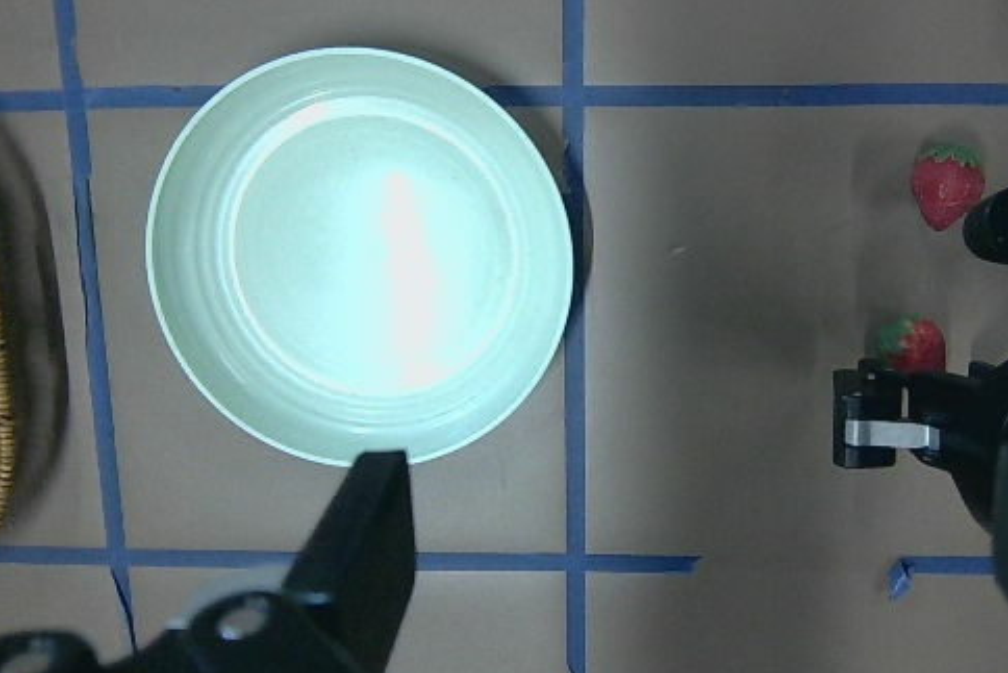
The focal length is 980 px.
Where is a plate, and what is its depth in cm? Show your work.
Pixel: (361, 244)
Endpoints: (146, 256), (571, 256)
Apparent span = 571 - 146 = 425 px
Real span ≈ 19.7 cm
Depth = focal length * real span / apparent span = 980 * 19.7 / 425 = 45.4 cm
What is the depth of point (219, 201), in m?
0.458
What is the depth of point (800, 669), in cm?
50.9
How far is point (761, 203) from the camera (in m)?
0.464
